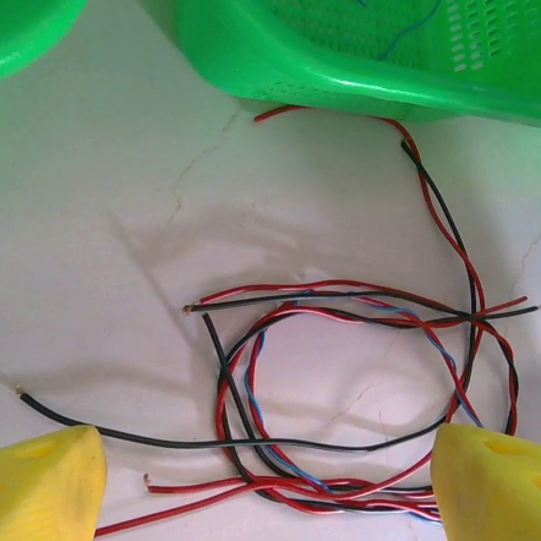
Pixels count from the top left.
Q1. how far left or right do the fingers have to go to be in line with the green basket at pixel (x=511, y=48)
Tell me briefly.
A1. Should be 6.2 inches right.

Q2. How much should the hand move up or down, in its own frame, to line up with the green basket at pixel (x=511, y=48)? Answer in a sentence.
A2. It's 2.7 inches up.

Q3. How far ahead of the fingertips is the green basket at pixel (x=511, y=48), measured along the gripper's pointing direction? Tell me briefly.
A3. Close to 10.7 inches.

